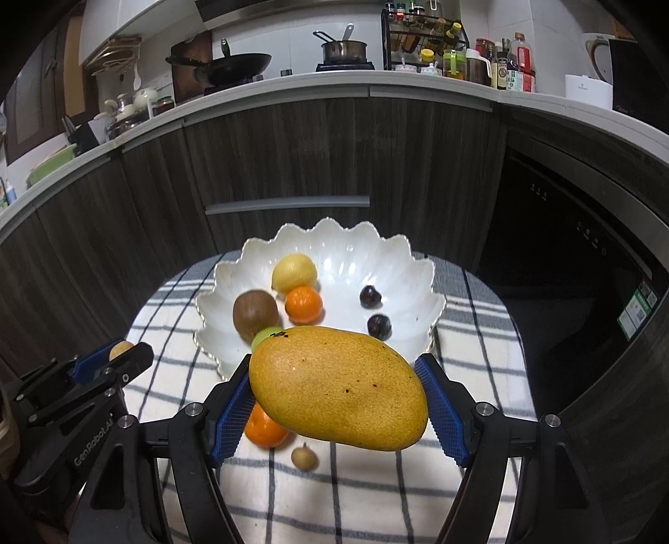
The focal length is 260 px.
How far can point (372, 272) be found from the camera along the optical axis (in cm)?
36.4

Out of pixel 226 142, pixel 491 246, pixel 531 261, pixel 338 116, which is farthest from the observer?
pixel 491 246

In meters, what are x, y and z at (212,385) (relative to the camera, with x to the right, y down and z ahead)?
(-0.148, 0.113, 0.262)

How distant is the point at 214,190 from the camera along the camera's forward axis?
766mm

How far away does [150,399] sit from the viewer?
0.238 metres

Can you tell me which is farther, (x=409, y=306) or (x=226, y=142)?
(x=226, y=142)

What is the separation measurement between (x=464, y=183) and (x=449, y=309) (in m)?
0.541

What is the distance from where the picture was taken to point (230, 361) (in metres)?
0.251

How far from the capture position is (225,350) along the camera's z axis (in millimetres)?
266

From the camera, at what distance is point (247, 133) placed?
2.077ft

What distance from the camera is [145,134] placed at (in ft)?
1.961

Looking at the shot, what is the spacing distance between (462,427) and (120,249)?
1.176 meters

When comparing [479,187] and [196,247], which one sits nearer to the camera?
[479,187]

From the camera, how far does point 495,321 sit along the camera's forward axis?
0.308m

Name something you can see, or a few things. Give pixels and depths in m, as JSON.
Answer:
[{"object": "tangerine", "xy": [265, 429], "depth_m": 0.193}, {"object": "small tan round fruit", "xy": [304, 458], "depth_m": 0.188}, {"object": "yellow-orange mango", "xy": [340, 387], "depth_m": 0.089}]

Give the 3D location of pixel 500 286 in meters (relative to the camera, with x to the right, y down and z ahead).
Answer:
(0.489, -0.007, 0.668)

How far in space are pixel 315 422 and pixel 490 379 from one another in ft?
0.822

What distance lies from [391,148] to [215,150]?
1.782 ft
